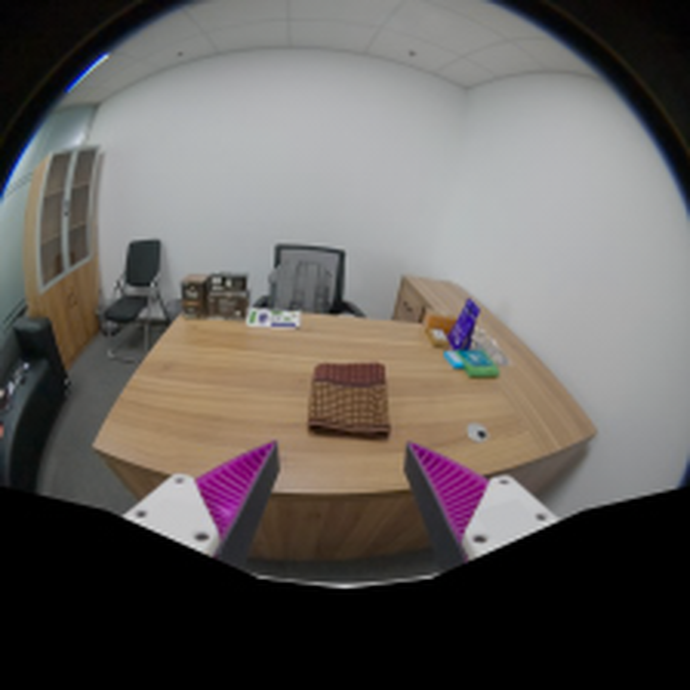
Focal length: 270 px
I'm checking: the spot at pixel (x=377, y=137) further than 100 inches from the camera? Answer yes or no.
no
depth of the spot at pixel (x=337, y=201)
about 1.762 metres
